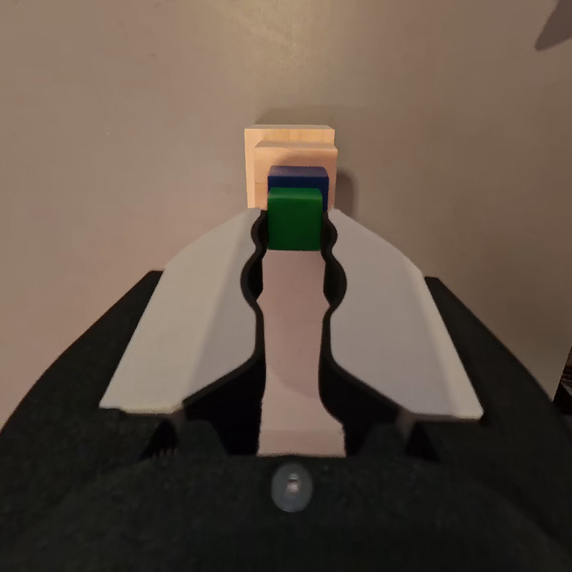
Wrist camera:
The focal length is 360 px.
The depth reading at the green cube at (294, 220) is 12.7 centimetres.
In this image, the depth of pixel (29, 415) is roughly 6.6 centimetres.
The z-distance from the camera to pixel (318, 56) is 21.2 centimetres.
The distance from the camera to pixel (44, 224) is 27.1 centimetres.
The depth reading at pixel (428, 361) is 7.4 centimetres.
